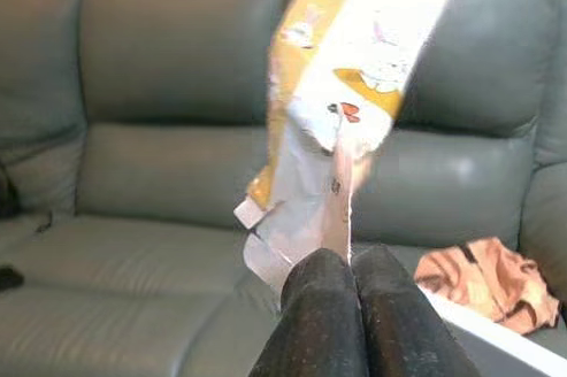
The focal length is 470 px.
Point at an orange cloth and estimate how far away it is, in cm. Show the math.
Pixel: (482, 276)
Opposite edges: (434, 250), (558, 309)
Size in pixels = √((558 − 434)² + (309 − 250)²) = 137 px
True size ≈ 21.7 cm
Distance from the camera = focal length × true size ÷ size in pixels = 470 × 21.7 ÷ 137 = 74.4 cm
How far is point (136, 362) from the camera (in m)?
0.67
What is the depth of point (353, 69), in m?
0.15
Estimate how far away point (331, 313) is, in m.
0.07
